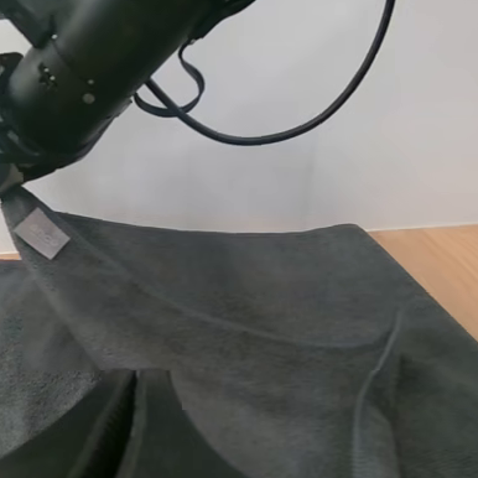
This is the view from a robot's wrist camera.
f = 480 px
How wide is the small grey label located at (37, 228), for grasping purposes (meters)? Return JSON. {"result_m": 0.021}
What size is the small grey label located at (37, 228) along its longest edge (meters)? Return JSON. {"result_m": 0.033}
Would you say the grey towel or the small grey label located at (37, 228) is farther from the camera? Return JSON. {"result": "small grey label"}
